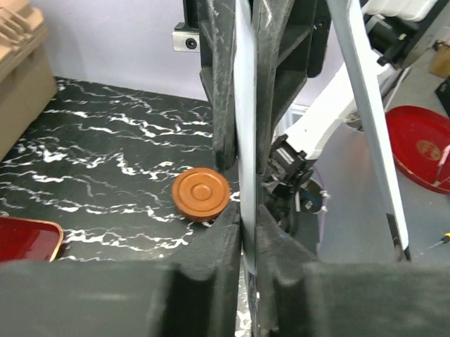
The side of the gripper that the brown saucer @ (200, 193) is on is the left.
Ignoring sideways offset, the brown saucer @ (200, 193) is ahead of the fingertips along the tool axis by 10.2 in.
